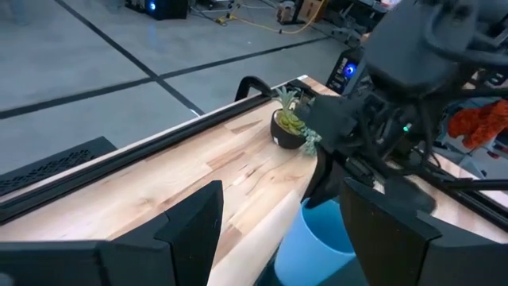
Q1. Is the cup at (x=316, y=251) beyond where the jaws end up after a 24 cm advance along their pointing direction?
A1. no

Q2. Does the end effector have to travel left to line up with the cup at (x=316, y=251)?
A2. no

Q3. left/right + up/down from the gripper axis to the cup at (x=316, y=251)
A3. right 5.4 cm and down 14.7 cm

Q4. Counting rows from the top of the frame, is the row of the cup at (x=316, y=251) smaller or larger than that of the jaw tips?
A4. larger

